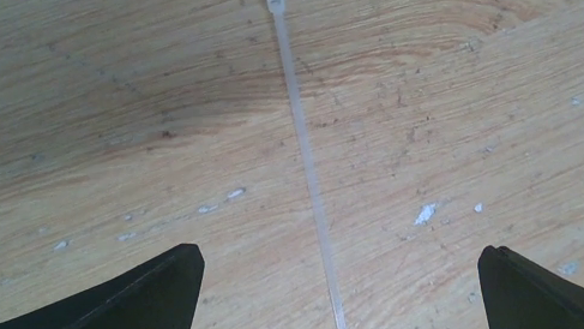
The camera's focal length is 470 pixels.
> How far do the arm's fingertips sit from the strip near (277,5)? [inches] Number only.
5.3
